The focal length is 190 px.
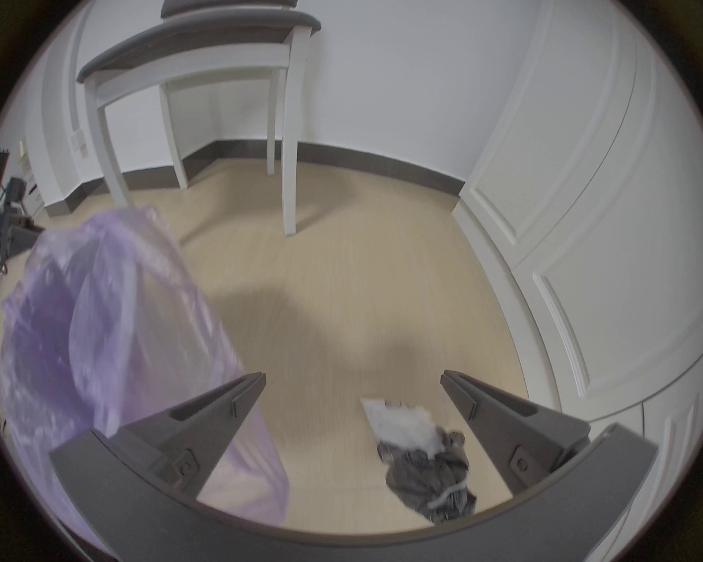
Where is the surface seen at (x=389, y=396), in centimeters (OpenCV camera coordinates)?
(6.2, 18.5, 27.3)

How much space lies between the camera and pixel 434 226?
61.2cm

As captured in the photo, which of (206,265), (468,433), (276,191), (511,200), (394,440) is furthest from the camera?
(276,191)

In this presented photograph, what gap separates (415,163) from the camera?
0.74 m

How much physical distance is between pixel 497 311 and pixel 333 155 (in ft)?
2.71

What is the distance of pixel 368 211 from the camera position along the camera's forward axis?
0.58 m

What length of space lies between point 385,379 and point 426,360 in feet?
0.29

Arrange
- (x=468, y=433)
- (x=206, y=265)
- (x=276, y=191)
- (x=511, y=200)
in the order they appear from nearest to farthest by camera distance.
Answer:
(x=468, y=433), (x=206, y=265), (x=511, y=200), (x=276, y=191)

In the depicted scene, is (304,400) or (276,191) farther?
(276,191)

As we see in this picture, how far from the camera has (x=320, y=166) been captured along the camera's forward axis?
73.9 centimetres

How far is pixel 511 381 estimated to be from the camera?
0.32 meters

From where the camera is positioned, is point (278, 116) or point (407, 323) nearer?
point (407, 323)

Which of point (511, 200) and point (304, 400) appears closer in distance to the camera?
point (304, 400)

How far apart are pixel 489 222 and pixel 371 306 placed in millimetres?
463

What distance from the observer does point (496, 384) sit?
0.31 meters

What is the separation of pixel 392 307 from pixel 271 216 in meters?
0.39

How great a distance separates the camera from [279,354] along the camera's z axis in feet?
0.92

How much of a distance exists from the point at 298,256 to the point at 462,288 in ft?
1.37

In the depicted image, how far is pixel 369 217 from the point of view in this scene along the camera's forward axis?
556 millimetres

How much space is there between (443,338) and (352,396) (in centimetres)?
21.7

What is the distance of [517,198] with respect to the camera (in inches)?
14.93

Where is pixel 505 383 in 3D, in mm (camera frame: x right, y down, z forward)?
(340, 225, 312)

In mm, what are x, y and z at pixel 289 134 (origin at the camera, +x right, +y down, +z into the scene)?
(-104, -250, 264)
